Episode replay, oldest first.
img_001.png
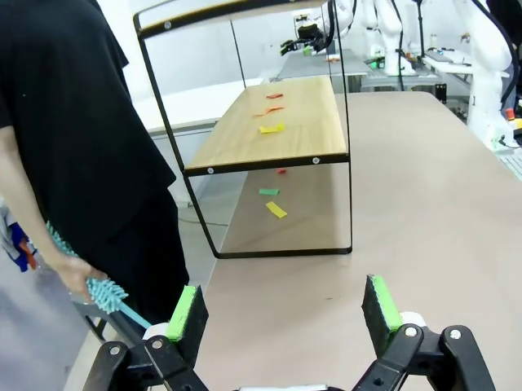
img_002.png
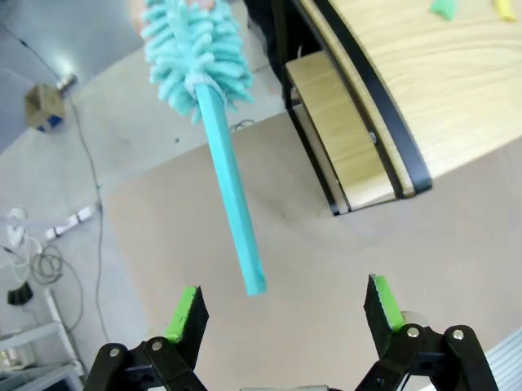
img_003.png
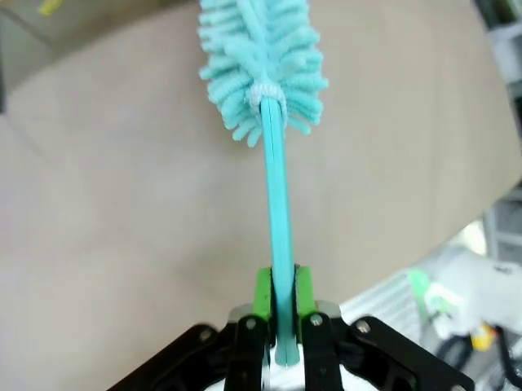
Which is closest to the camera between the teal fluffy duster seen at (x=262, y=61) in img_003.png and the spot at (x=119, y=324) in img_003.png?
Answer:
The teal fluffy duster seen at (x=262, y=61) in img_003.png
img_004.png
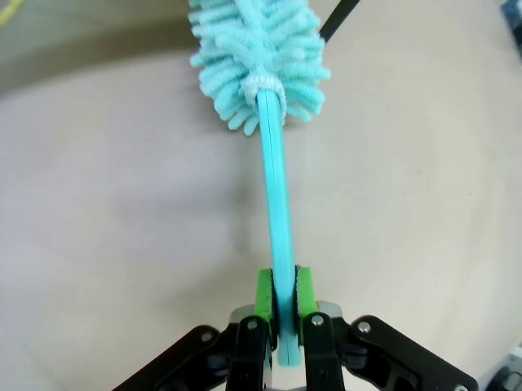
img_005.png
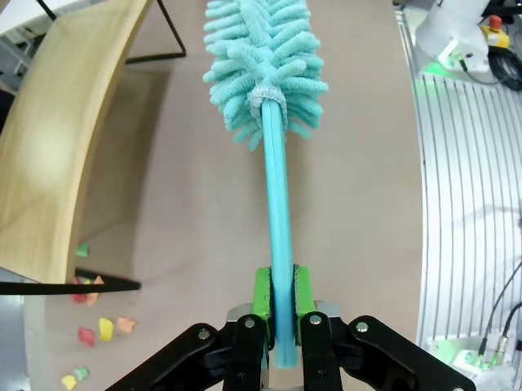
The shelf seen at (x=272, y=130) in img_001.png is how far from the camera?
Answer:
40.0 cm
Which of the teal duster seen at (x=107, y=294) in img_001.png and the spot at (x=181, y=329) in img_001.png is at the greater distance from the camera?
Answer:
The teal duster seen at (x=107, y=294) in img_001.png
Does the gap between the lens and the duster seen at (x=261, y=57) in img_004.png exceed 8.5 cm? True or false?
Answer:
True
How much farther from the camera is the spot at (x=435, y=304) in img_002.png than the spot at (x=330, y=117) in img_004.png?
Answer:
22.5 cm
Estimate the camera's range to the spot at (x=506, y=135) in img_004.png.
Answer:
28.1 cm
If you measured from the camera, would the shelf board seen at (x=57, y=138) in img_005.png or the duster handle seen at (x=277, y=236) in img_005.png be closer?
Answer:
The duster handle
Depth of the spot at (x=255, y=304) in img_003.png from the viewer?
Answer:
12.0 cm
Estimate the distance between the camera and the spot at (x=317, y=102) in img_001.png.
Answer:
47.6 cm
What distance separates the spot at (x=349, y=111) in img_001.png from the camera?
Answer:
86.4 cm
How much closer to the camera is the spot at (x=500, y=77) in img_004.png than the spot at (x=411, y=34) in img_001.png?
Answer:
213.3 cm
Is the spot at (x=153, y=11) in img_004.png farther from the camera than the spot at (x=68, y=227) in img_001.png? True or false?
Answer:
False
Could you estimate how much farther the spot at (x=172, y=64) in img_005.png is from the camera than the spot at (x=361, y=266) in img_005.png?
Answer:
10.2 cm
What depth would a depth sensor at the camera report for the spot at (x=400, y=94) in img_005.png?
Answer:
43.0 cm
